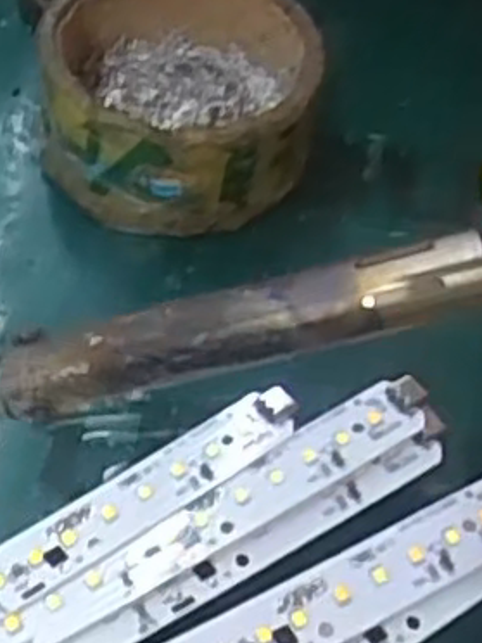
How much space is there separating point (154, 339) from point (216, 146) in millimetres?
134

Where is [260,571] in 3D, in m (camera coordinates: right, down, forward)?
(0.004, 0.057, 0.249)

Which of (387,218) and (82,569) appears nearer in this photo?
(82,569)

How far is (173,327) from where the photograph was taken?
175mm

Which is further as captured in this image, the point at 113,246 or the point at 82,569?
the point at 113,246

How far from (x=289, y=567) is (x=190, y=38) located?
0.192 metres

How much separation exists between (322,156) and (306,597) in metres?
0.159

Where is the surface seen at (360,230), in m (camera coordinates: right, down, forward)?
(0.038, -0.029, 0.338)

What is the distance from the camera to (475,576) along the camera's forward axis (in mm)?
251

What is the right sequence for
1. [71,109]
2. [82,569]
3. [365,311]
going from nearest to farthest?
[365,311] → [82,569] → [71,109]

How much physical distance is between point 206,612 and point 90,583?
2.7 cm

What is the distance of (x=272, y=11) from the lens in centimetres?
33.5

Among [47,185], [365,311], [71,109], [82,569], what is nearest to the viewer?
[365,311]

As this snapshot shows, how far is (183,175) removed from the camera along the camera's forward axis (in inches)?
12.04

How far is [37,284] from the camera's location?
0.312m

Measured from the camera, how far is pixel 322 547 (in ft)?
0.830

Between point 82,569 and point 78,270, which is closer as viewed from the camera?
point 82,569

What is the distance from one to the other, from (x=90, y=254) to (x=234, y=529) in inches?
4.30

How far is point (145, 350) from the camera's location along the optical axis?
0.576ft

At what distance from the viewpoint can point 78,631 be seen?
0.236 meters

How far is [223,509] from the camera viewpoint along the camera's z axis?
0.833ft

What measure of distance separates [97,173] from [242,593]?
0.435 feet

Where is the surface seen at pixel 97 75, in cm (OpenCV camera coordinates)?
(-4.9, -8.4, 34.9)
